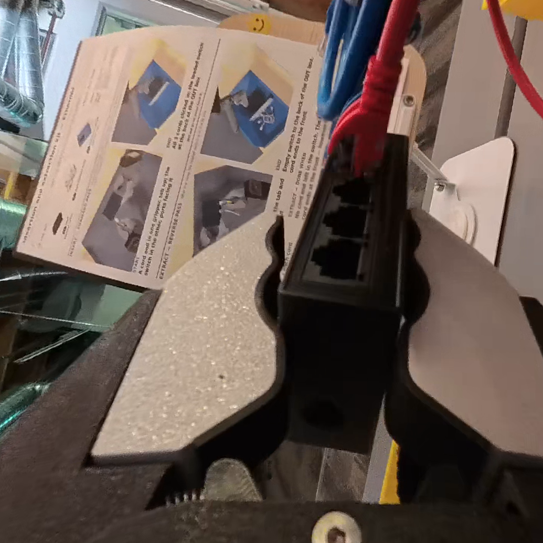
Of the point at (488,362) and the point at (257,46), the one nearer the lens is the point at (488,362).
The depth of the point at (295,459) is 3.62m.
Measured in 3D, the distance from the point at (488,362) to the point at (92,363) is 0.07m.
Of the point at (352,121) and the point at (113,263), the one nearer the lens is the point at (352,121).
A string stretched from the point at (477,401) to the point at (113,263) would measure 0.45m.
The estimated distance from the point at (295,459) to the point at (352,121) is 3.86m.
